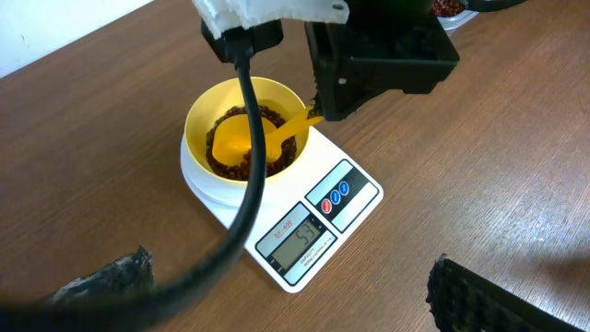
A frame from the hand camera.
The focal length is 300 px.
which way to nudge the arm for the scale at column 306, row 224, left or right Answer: With the gripper as reference, the scale sits to the right.
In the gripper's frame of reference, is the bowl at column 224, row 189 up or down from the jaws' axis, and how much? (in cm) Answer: The gripper's vertical error to the bowl at column 224, row 189, expressed in its own frame, is 8.2 cm down.
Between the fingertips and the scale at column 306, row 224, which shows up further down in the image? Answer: The fingertips are further down in the image.
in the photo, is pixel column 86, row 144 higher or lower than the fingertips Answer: In the photo, pixel column 86, row 144 appears higher than the fingertips.
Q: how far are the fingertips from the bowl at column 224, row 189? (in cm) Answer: Distance from the fingertips to the bowl at column 224, row 189: 21.9 cm.
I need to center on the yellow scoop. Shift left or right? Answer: Compared with the jaws, the yellow scoop is off to the left.
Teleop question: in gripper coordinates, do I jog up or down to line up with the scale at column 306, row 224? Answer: To aim directly at the scale at column 306, row 224, the end effector must shift, in its own frame, down.
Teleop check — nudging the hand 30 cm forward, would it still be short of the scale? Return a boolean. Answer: false
